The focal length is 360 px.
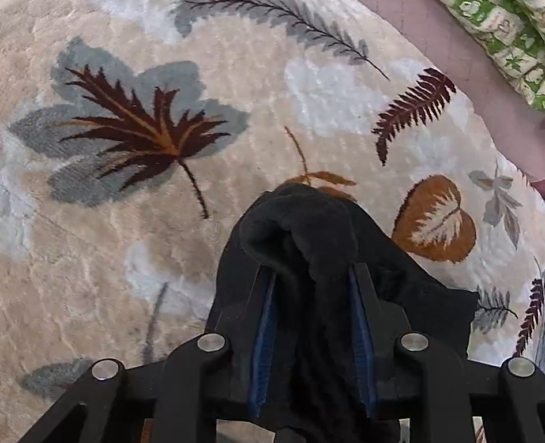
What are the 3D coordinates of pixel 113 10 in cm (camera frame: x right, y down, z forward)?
(-13.0, -15.9, 22.3)

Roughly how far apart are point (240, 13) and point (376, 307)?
29.4 cm

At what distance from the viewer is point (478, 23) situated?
1.006 ft

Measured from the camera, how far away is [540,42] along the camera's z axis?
294 millimetres

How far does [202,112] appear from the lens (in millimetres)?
251

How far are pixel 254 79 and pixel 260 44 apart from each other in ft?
0.131

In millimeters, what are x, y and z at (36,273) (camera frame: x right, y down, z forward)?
(-138, 34, 173)

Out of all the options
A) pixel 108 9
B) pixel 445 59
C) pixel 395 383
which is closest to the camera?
pixel 395 383

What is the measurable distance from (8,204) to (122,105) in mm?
103

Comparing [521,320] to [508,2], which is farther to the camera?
[521,320]

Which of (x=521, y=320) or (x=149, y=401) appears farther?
(x=521, y=320)

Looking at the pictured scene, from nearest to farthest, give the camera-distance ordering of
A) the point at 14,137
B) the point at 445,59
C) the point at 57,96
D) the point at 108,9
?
the point at 14,137, the point at 57,96, the point at 108,9, the point at 445,59

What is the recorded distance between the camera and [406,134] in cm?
36.8

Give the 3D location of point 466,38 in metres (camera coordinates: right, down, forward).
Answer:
(0.254, -0.239, 0.373)

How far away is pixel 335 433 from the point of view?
12.4 centimetres

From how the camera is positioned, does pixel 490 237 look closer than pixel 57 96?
No

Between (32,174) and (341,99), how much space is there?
0.903 ft

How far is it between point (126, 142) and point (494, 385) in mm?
232

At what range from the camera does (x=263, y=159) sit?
271mm

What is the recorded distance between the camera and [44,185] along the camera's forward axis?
0.604 ft

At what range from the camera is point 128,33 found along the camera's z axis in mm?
228

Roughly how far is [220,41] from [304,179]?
0.448 feet

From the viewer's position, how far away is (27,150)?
0.592 ft
